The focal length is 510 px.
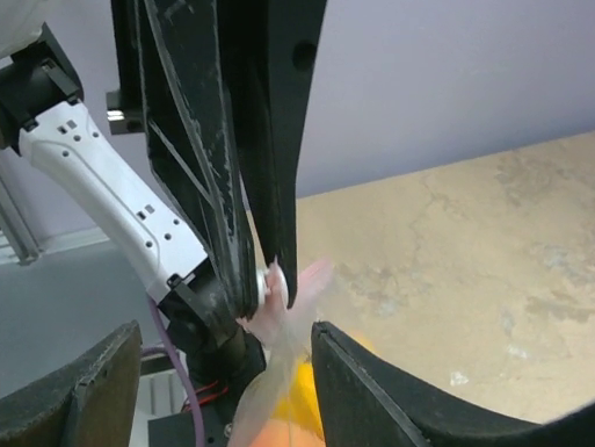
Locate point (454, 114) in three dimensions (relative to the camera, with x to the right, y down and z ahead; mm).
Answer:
(225, -159, 775)

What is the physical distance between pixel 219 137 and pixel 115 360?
0.074 metres

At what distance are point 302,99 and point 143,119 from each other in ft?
0.219

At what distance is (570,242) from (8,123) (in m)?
0.627

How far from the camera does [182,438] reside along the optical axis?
1.547ft

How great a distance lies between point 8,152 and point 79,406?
654mm

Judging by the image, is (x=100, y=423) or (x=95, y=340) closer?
(x=100, y=423)

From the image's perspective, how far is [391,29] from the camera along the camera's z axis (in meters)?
0.672

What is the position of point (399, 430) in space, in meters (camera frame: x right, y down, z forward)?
(0.014, 0.030, 0.073)

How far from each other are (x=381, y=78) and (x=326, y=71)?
0.080 metres

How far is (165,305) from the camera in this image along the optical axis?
1.461ft

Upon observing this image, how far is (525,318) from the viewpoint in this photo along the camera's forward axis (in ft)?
1.846

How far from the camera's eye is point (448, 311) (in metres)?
0.577

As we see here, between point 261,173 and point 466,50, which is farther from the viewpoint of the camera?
point 466,50

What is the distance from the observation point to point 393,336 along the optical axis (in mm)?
557

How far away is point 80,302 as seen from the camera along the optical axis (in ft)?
2.030

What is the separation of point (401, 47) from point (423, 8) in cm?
5.1

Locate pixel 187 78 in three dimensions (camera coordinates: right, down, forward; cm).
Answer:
(-3.3, -4.2, 14.6)

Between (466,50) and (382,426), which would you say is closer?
(382,426)

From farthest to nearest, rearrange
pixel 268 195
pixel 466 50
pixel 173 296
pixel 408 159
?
pixel 408 159 → pixel 466 50 → pixel 173 296 → pixel 268 195

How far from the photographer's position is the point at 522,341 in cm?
54.1

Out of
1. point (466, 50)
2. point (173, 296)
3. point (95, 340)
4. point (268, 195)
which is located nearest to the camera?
point (268, 195)

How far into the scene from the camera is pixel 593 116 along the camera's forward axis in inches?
33.16
